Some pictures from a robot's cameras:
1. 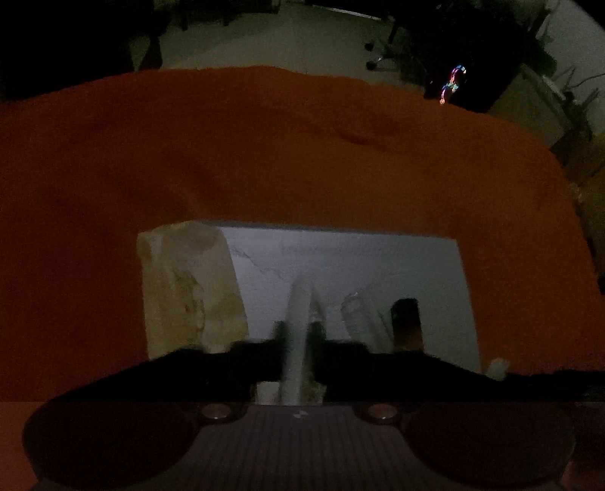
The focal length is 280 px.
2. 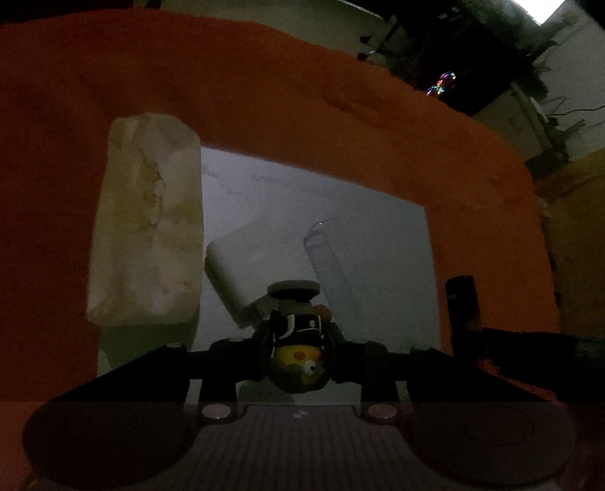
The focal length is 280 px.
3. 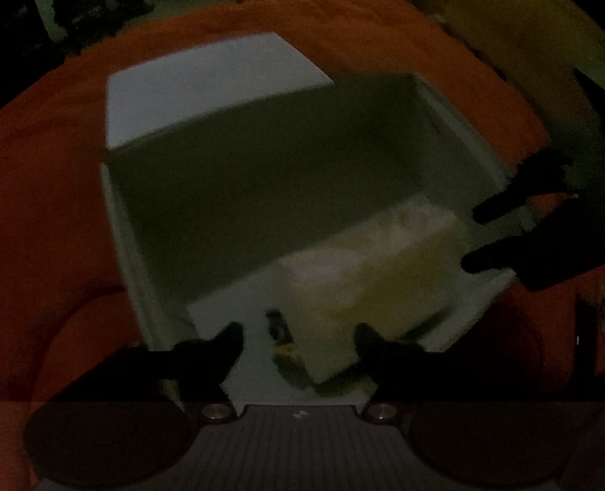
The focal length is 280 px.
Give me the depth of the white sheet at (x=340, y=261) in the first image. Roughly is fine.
0.31 meters.

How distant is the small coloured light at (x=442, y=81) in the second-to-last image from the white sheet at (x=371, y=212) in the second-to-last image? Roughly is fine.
1.16 meters.

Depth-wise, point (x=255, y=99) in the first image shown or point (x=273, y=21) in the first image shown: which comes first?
Point (x=255, y=99) in the first image shown.

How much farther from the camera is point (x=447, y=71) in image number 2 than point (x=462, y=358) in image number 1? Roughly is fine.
0.67 meters.

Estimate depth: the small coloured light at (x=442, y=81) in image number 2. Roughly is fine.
0.97 meters.

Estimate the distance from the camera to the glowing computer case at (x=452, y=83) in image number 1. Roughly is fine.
0.95 meters.

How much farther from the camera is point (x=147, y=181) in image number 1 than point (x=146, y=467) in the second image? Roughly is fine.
0.29 meters.

